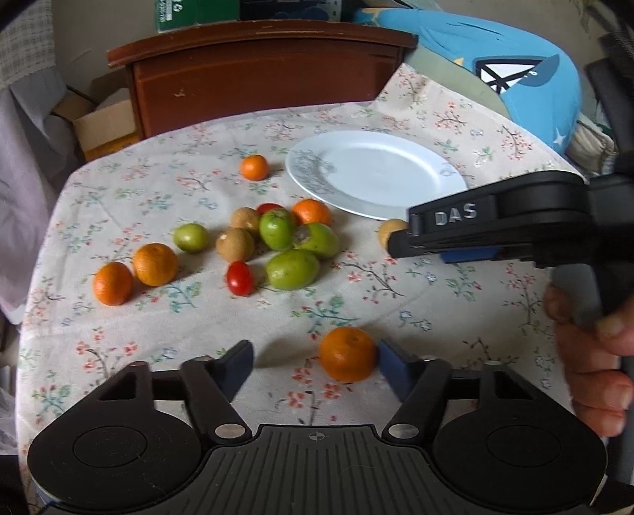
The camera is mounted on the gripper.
Tell me the distance between the camera and the spot at x=258, y=79. (Unit: cm) Roughly is fine.
=> The camera is 37 centimeters from the spot at x=258, y=79.
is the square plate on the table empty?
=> Yes, but it's round.
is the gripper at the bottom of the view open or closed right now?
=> Open
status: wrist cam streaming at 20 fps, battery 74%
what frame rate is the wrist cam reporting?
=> 20 fps
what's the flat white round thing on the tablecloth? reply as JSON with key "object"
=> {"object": "plate"}
